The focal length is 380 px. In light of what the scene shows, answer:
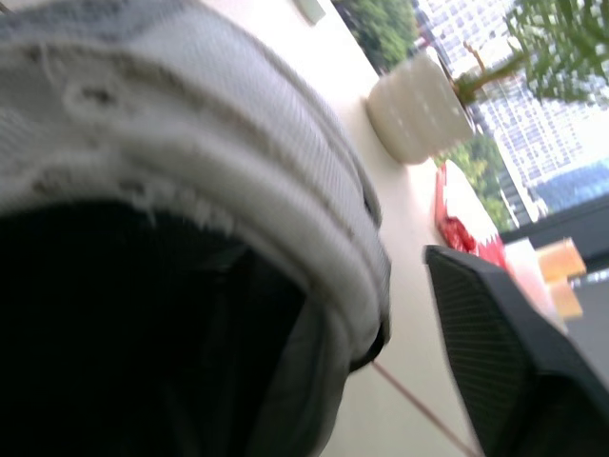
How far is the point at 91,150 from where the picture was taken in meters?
0.062

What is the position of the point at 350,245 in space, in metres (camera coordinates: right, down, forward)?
(0.009, 0.004, 0.075)

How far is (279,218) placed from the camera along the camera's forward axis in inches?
2.60

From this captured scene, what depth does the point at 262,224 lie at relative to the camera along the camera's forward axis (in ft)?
0.219

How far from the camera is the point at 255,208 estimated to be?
0.214 ft

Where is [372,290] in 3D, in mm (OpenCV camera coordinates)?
(14, 14, 81)

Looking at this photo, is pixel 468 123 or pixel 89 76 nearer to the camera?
pixel 89 76

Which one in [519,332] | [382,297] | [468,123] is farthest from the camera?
[468,123]

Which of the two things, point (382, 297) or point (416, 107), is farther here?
point (416, 107)

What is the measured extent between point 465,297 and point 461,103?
371 mm

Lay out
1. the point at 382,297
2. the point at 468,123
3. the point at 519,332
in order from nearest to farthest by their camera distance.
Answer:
the point at 519,332, the point at 382,297, the point at 468,123

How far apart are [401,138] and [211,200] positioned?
0.379m

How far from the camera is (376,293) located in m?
0.082

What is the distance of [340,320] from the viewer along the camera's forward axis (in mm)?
77

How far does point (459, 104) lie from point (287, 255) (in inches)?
14.25

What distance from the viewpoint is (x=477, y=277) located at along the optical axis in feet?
0.236

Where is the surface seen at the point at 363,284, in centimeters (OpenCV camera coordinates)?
(1.2, 1.2, 7.7)

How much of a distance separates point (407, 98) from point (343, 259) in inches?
14.24

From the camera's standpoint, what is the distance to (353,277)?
74mm

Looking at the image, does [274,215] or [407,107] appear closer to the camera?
[274,215]

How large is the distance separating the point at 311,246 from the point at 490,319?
34 millimetres

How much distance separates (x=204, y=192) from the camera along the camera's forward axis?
0.215 feet

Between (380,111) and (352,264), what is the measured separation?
1.224ft
